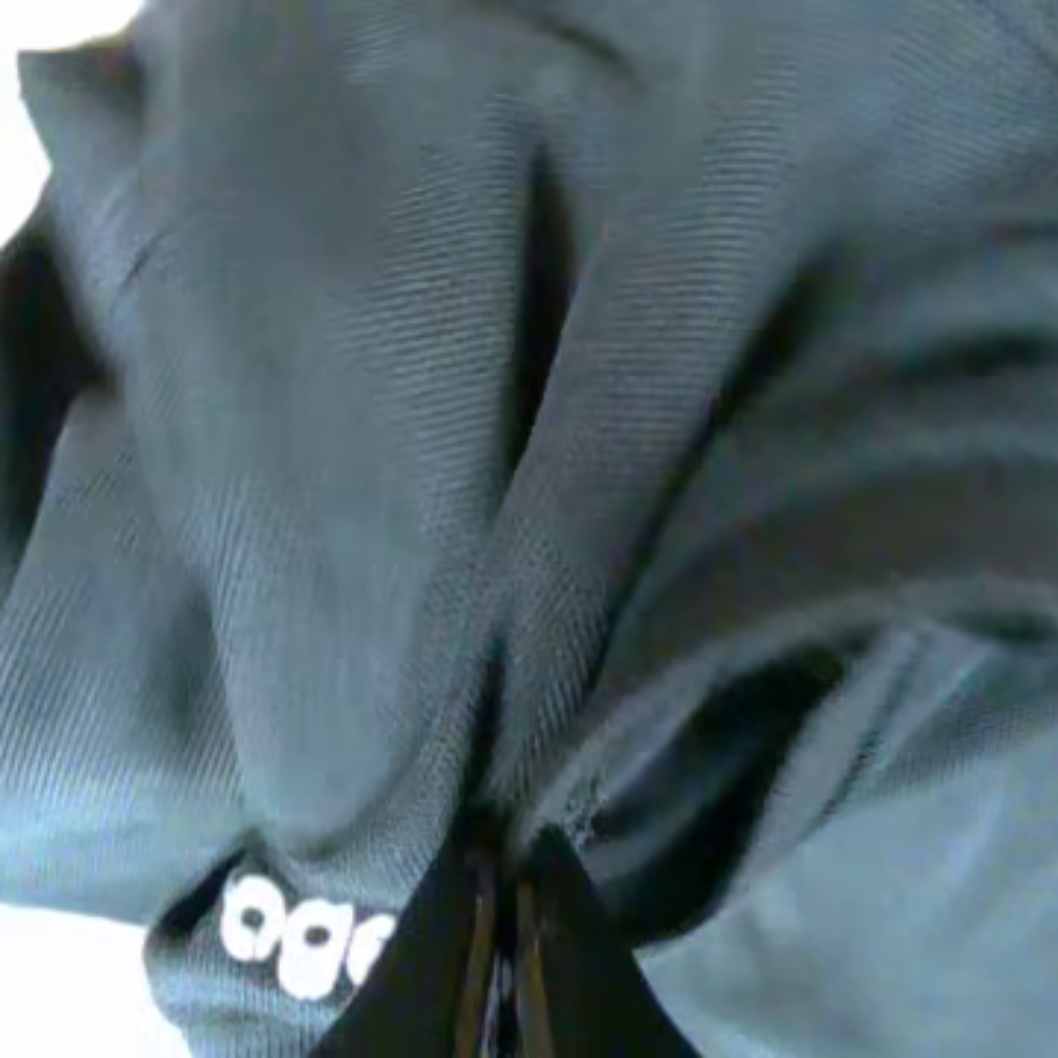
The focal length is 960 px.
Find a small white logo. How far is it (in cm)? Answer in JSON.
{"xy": [310, 944], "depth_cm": 13.5}
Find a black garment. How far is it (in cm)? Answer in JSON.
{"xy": [621, 407], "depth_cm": 11.9}
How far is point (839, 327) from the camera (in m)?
0.125
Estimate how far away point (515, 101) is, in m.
0.114
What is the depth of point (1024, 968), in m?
0.203
